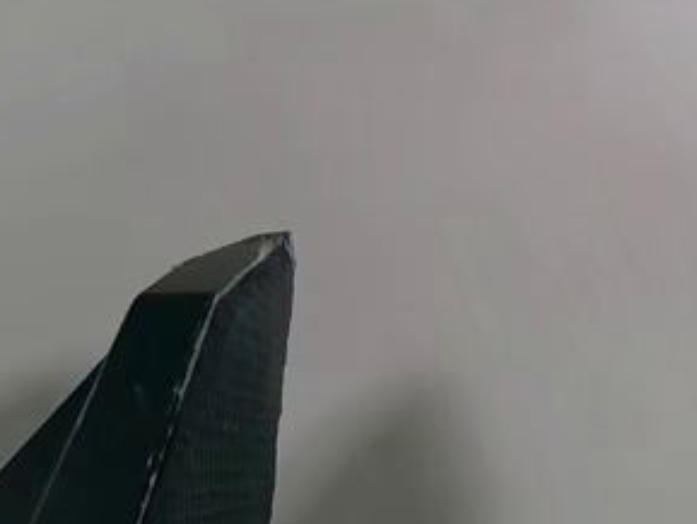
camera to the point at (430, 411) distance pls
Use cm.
13.1
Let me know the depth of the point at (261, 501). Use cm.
9.3
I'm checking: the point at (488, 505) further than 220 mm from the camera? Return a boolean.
false
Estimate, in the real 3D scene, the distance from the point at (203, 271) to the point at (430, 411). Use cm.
5.1
